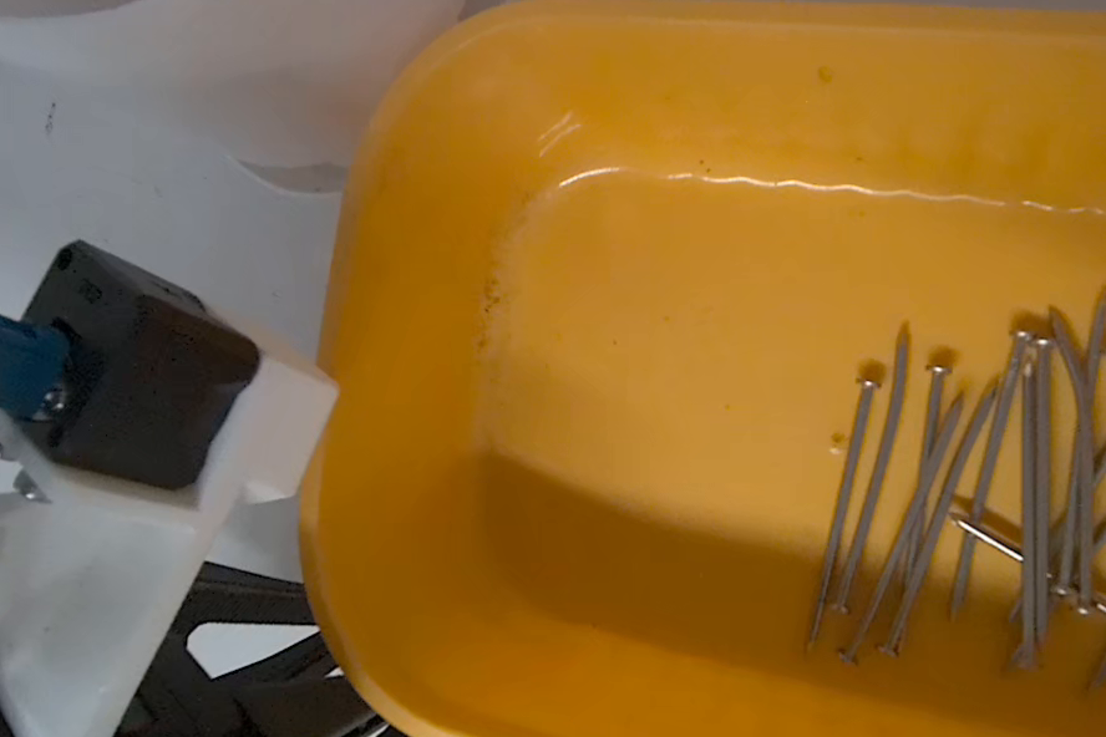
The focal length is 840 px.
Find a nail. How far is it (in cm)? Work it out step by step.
Position in the image: (828, 579)
Opposite edges: (815, 642), (868, 378)
Size in the image = sqrt((868 - 815)**2 + (642 - 378)**2) = 269 px
Actual size ~ 7.0 cm
Depth = focal length * actual size / size in the image = 840 * 7.0 / 269 = 21.9 cm
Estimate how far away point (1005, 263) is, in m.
0.22
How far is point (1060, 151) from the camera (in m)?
0.20
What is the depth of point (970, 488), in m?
0.23
